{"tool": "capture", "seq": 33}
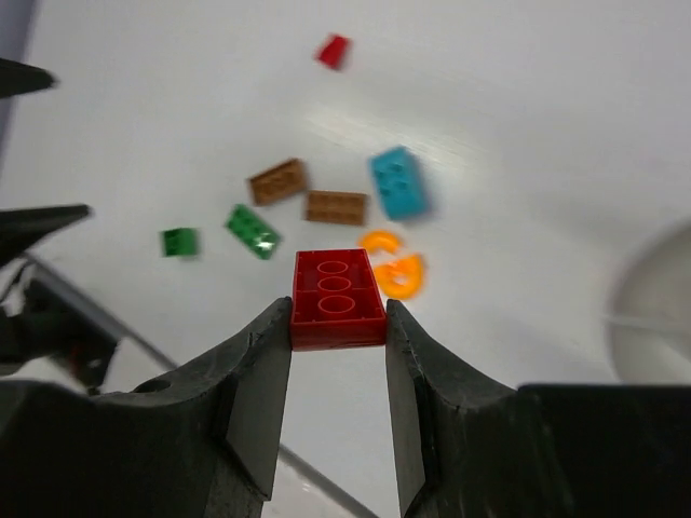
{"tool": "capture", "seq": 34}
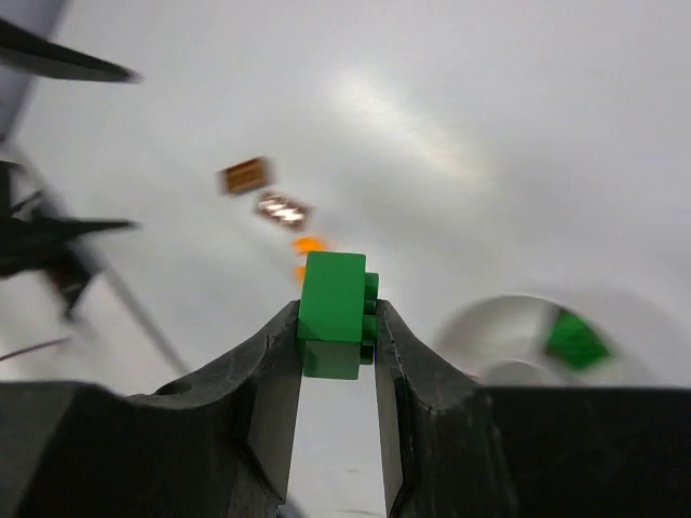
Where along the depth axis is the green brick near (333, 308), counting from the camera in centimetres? 13.1
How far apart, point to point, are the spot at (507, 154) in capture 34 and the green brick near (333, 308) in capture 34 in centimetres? 33.0
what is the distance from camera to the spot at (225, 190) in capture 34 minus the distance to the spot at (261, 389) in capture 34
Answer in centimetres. 47.9
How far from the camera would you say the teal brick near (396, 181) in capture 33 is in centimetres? 36.5
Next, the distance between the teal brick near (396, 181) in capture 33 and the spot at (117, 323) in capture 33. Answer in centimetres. 43.5
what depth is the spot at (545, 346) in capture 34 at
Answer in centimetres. 36.4
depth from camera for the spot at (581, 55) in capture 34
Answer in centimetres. 37.3
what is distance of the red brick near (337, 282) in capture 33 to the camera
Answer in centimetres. 16.9
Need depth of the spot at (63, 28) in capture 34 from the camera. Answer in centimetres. 73.5
